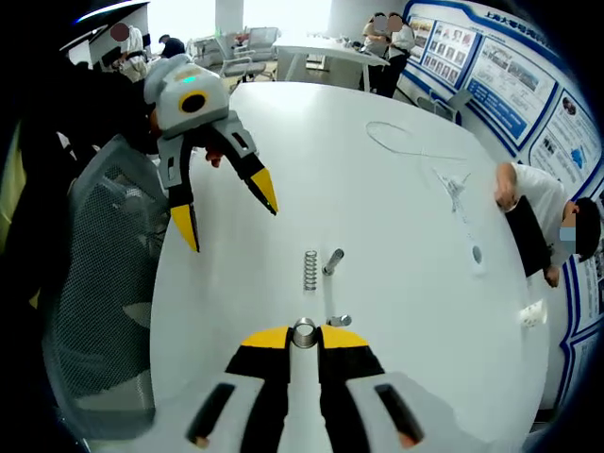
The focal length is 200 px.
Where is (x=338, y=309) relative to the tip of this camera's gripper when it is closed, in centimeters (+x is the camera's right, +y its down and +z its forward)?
(3.9, 3.7, 11.7)

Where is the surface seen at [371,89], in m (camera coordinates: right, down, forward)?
(0.857, -1.872, 1.987)

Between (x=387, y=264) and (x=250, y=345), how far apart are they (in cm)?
25.1

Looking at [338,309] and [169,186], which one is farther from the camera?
[338,309]

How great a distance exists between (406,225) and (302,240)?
0.617 feet

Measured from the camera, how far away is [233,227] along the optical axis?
28.2 cm

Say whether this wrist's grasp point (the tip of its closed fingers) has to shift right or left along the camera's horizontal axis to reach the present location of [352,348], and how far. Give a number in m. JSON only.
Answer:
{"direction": "right", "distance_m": 0.017}

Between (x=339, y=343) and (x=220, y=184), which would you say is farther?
(x=220, y=184)

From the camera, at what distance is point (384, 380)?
5.0 cm

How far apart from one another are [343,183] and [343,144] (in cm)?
12.5

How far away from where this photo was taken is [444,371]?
0.199 meters

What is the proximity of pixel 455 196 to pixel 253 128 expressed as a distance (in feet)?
1.655

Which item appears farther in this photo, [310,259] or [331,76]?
[331,76]

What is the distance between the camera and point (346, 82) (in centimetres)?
221.4

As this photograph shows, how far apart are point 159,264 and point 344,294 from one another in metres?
0.275

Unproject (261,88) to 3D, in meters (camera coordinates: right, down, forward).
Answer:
(-0.152, -0.504, 0.546)

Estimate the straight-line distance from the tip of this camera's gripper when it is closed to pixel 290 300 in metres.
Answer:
0.121

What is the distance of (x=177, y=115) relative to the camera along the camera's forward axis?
0.433 feet

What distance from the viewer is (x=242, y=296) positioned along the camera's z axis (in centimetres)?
23.7

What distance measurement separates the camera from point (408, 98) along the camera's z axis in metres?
2.634

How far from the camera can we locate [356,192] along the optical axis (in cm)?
34.2

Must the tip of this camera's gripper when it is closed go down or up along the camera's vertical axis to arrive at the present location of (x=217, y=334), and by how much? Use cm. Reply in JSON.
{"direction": "down", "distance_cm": 6.6}

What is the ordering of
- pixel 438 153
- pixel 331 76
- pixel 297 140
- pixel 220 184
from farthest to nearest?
1. pixel 331 76
2. pixel 438 153
3. pixel 297 140
4. pixel 220 184

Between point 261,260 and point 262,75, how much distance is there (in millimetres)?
3400

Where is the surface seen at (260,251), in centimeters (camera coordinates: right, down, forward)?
(-6.3, 2.6, 27.0)

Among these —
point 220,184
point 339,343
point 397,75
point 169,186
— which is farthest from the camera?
point 397,75

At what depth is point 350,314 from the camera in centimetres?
24.0
